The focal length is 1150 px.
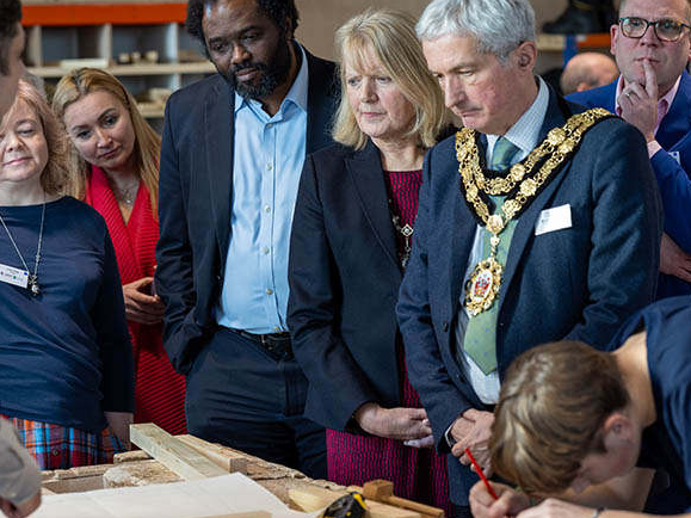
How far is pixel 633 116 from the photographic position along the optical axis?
2.69 metres

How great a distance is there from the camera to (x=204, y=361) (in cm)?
314

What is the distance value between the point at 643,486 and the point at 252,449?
1.22m

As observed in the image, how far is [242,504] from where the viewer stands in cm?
221

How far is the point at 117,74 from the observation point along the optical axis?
6225mm

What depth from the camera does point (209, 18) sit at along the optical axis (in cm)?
316

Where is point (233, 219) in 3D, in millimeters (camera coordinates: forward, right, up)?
(3144, -308, 110)

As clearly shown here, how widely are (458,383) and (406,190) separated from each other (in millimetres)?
584

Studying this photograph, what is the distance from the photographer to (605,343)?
91.6 inches

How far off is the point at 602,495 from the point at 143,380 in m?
1.83

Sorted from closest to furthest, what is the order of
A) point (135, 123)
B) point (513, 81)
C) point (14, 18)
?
point (14, 18) → point (513, 81) → point (135, 123)

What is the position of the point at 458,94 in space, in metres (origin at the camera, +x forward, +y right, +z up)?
(2.42, 0.24, 0.34)

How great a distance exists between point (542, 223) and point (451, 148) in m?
0.33

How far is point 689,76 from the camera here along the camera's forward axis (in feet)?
9.29

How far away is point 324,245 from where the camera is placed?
9.36 ft

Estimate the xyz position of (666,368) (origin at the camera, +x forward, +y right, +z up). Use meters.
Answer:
(1.89, 0.52, -0.18)

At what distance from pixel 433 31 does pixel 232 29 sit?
87 centimetres

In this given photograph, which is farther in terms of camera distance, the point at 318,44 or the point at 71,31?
the point at 318,44

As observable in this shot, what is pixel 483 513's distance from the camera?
210 centimetres

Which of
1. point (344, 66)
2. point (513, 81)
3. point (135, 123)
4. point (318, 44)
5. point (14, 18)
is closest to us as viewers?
point (14, 18)

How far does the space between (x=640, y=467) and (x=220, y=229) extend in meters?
1.43

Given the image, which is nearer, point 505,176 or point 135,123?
point 505,176

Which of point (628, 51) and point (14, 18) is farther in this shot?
point (628, 51)
